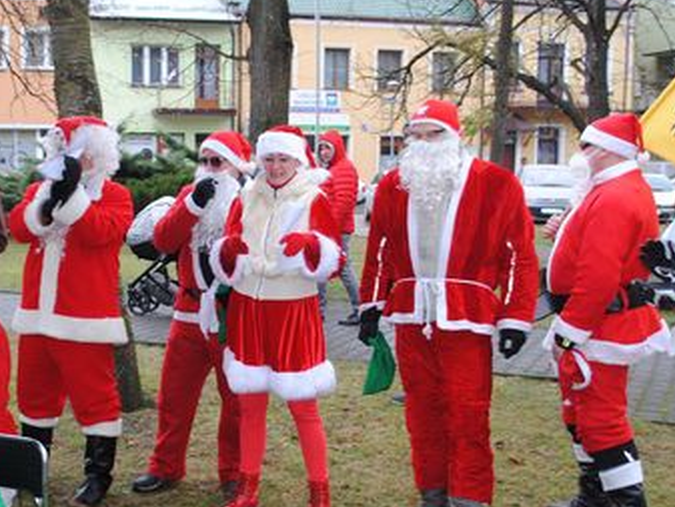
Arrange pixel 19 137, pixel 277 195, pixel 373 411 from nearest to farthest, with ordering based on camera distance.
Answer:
1. pixel 277 195
2. pixel 373 411
3. pixel 19 137

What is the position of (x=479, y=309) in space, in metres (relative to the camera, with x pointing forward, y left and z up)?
(4.22, -0.59, -0.24)

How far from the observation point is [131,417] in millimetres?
6443

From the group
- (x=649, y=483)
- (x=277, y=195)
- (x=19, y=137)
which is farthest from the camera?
(x=19, y=137)

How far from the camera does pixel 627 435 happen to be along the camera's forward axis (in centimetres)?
431

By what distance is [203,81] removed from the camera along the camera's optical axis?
3604 centimetres

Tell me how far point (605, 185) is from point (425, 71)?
34.7m

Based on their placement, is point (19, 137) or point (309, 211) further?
point (19, 137)

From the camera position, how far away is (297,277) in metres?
4.45

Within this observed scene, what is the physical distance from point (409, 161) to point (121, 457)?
101 inches

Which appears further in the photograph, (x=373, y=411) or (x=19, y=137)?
(x=19, y=137)

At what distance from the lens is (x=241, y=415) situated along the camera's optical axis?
15.4ft

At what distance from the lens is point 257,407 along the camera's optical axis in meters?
4.53

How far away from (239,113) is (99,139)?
30.9m

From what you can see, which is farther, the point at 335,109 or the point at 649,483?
the point at 335,109

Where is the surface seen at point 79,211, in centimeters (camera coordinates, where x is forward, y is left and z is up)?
(433, 116, 19)

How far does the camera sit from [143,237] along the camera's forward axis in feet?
18.8

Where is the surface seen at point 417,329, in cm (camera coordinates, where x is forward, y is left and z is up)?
(435, -34, -33)

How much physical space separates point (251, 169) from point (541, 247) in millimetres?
16582

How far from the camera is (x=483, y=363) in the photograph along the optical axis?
4.26m

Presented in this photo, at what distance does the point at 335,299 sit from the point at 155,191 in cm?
790

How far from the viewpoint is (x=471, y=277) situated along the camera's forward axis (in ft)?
14.1

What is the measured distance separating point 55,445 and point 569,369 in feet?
10.3
